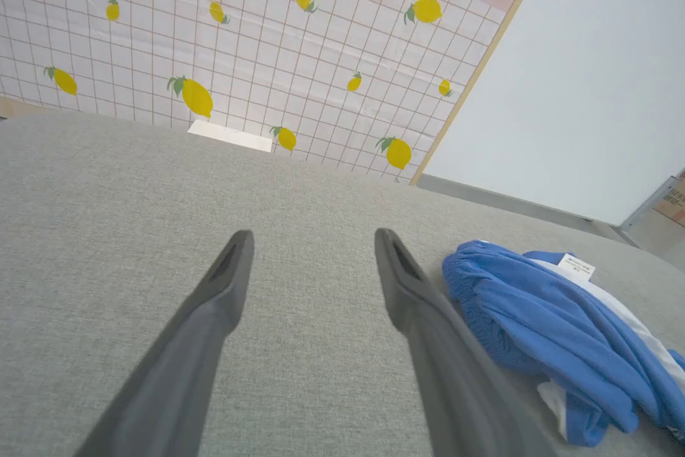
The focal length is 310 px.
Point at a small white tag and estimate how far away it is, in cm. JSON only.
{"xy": [570, 262], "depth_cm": 27.3}
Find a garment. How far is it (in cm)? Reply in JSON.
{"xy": [550, 334], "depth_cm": 18.4}
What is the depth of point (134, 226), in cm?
23.2
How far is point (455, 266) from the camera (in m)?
0.243
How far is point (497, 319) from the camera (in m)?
0.198
